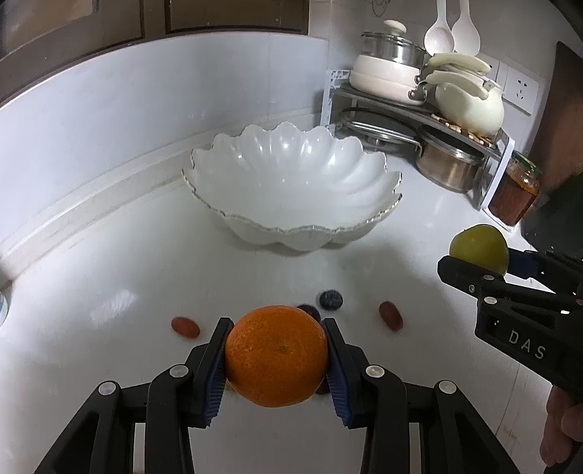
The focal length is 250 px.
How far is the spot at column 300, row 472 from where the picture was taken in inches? 4.9 inches
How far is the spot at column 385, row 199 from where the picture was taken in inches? 11.8 inches
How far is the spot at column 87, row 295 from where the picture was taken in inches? 8.5 inches
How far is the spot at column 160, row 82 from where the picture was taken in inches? 11.5 inches
